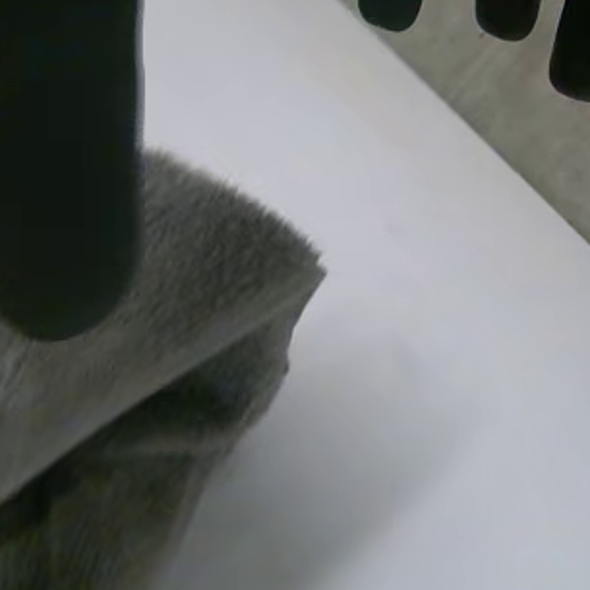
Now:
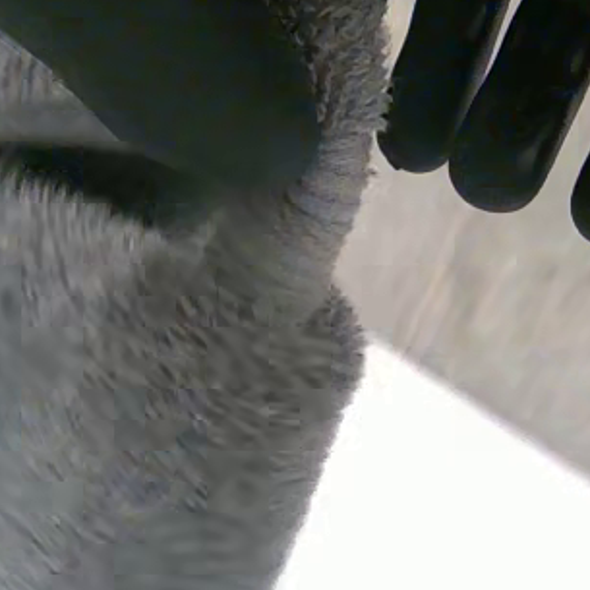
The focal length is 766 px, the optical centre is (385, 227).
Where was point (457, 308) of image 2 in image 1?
[516, 68]
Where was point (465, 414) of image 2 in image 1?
[500, 169]
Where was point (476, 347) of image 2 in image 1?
[526, 110]
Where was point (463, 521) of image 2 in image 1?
[488, 252]
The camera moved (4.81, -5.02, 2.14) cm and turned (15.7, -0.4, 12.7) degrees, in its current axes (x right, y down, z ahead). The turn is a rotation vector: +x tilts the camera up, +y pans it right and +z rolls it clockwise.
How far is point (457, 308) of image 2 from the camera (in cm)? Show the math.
Match in image 1: (516, 68)
Lens distortion: small
Corrected for the turn = (516, 68) rotated by (-15.7, 0.4, -12.7) degrees = (504, 254)
Shift in y = 254 - 308 = -54 px
Pixels from centre = 254 - 227 = 27 px
Depth = (focal length * move down - pixels from centre * move ahead) / shift = (766 * (-5.02) - 27 * 2.14) / (-54) = (-3845.32 - 57.78) / (-54) = -3903.1 / (-54) = 72.3 cm
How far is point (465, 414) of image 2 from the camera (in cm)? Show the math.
Match in image 1: (500, 169)
Lens distortion: small
Corrected for the turn = (500, 169) rotated by (-15.7, 0.4, -12.7) degrees = (515, 354)
Shift in y = 354 - 414 = -60 px
Pixels from centre = 354 - 227 = 127 px
Depth = (focal length * move down - pixels from centre * move ahead) / shift = (766 * (-5.02) - 127 * 2.14) / (-60) = (-3845.32 - 271.78) / (-60) = -4117.1 / (-60) = 68.6 cm
